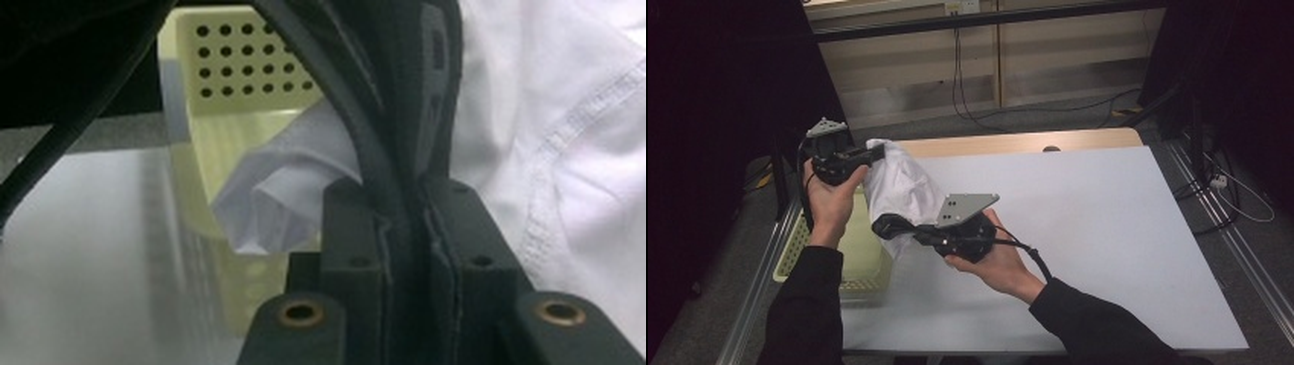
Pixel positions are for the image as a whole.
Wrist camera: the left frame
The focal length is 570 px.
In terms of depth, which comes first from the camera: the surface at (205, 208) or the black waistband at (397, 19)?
black waistband at (397, 19)
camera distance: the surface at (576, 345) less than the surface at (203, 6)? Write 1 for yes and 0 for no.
1
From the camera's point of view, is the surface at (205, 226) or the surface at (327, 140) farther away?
surface at (205, 226)
